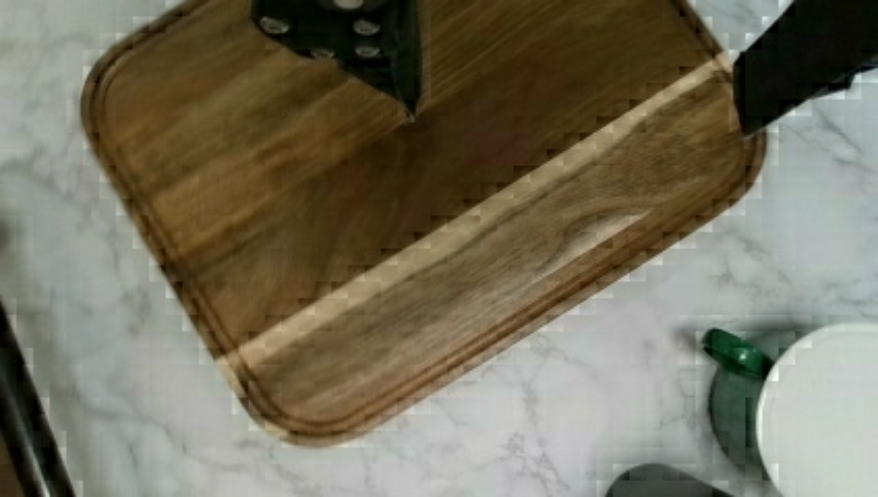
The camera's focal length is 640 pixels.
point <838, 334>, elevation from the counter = 80 millimeters
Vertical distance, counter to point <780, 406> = 81 millimeters
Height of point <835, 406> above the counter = 80 millimeters
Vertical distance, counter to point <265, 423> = 17 millimeters
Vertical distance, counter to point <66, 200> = 0 millimeters
